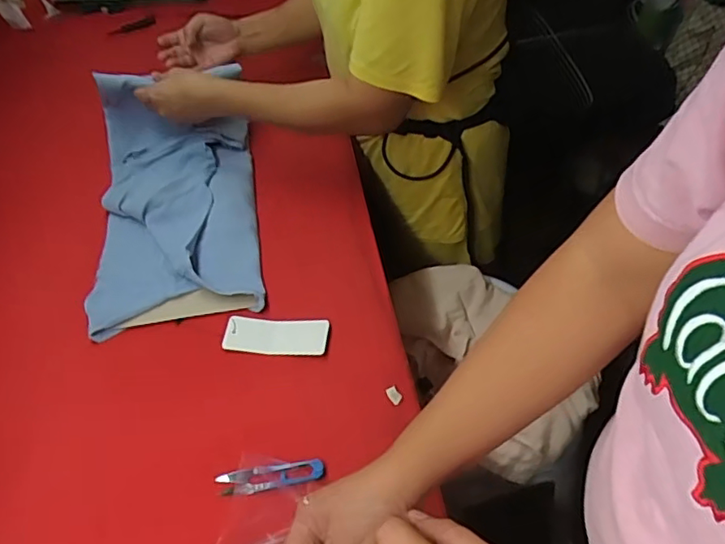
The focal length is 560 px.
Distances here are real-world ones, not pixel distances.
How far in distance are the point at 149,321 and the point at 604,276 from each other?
51.3 cm

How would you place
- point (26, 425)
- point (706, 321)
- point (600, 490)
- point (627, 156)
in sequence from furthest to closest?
1. point (627, 156)
2. point (26, 425)
3. point (600, 490)
4. point (706, 321)

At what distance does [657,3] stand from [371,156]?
0.97 m

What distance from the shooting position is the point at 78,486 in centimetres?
56.1

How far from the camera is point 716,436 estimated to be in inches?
8.98

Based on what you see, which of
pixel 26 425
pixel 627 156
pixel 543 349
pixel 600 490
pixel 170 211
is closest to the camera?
pixel 600 490

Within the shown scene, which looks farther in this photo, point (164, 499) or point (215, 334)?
point (215, 334)

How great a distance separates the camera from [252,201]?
0.80 m

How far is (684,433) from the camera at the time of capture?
0.24m

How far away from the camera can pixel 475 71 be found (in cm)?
75.0

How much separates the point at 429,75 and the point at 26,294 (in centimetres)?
58.6

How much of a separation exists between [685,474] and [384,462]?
241mm

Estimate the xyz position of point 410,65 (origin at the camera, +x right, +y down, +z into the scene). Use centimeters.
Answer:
(5.7, -24.4, 66.2)

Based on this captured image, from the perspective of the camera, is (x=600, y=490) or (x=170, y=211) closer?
(x=600, y=490)

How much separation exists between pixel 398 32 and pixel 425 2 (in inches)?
1.86

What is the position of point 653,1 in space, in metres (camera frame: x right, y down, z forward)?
(0.723, -0.671, 1.390)

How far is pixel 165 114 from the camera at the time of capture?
0.76 meters

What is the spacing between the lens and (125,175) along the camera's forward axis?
31.83 inches

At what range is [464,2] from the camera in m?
0.65

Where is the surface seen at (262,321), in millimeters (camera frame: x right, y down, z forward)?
(-118, 58, 665)

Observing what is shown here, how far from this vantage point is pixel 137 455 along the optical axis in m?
0.57

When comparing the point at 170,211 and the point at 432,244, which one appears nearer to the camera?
the point at 170,211

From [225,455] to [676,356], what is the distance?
0.44 metres
